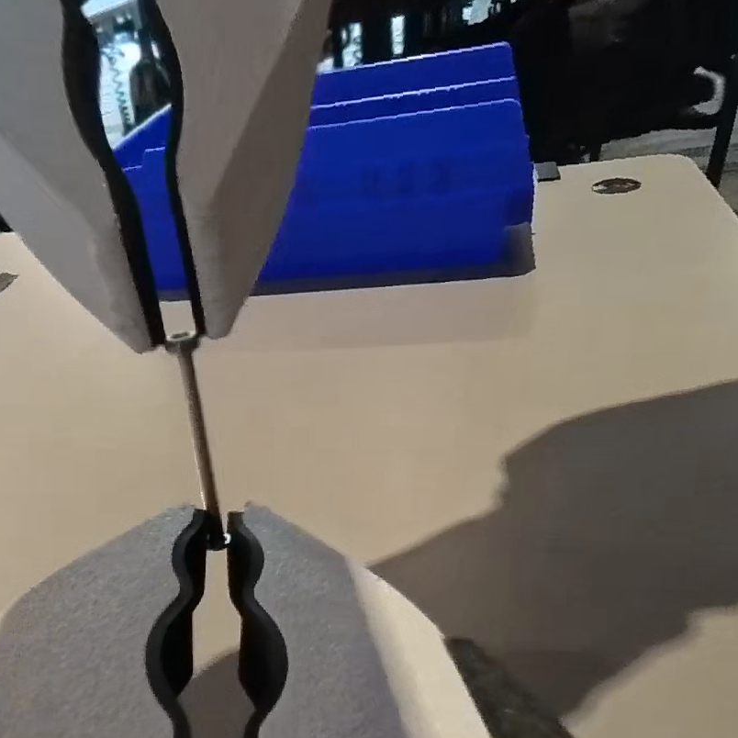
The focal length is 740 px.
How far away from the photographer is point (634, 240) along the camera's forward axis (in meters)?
0.598

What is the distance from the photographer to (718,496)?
0.334 meters

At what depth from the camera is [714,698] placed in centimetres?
24.0

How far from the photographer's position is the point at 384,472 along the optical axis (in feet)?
1.201

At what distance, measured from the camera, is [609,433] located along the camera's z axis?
0.382 m

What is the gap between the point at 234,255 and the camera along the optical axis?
4.48 inches

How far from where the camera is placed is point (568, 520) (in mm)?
324
